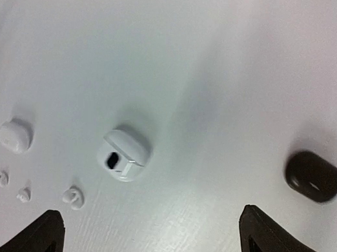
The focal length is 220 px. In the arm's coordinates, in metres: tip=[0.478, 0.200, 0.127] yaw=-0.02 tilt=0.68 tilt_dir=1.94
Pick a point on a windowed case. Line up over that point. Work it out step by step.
Windowed case: at (124, 153)
Going straight down, the gripper lands at: (188, 181)
Offset right in the image ≈ -0.061 m
Offset up in the image ≈ 0.031 m
Image right, in the arm's axes = (cos(yaw), sin(yaw)) = (cos(-0.02), sin(-0.02)) = (1.000, -0.020)
Image up, in the arm's axes = (-sin(yaw), cos(yaw)) = (0.020, 1.000)
Move = offset right * image right + offset up * image up = -0.061 * (1.000, -0.020) + 0.031 * (0.020, 1.000) = (-0.060, 0.032) m
New position = tip + move = (0.478, 0.200) + (-0.060, 0.032) = (0.418, 0.232) m
Length of the move = sqrt((-0.060)^2 + 0.032^2) = 0.068 m
Lined up before moving (within 0.02 m)? 0.068 >= 0.02, so no
